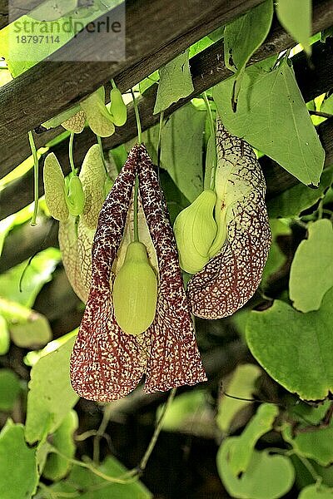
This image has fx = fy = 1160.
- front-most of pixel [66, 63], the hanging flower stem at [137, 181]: Pixel [66, 63]
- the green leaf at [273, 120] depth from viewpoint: 74 cm
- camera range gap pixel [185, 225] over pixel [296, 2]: 21 cm
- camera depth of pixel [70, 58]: 64 cm
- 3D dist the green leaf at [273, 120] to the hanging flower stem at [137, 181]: 10 cm
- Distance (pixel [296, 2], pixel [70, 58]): 16 cm
